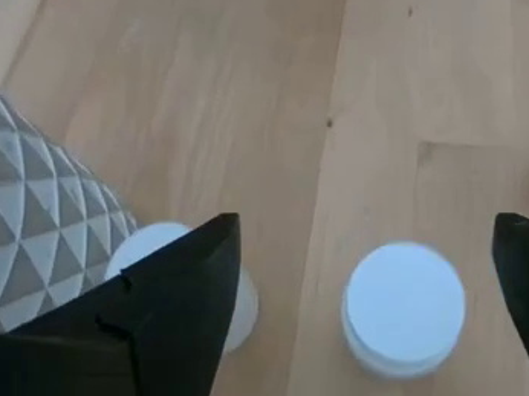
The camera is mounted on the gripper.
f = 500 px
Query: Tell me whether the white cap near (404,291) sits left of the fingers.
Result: no
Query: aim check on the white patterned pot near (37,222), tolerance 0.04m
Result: no
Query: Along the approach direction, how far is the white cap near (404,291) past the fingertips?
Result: Measured along the approach axis, the fingertips are short of the white cap near (404,291) by 0.036m.
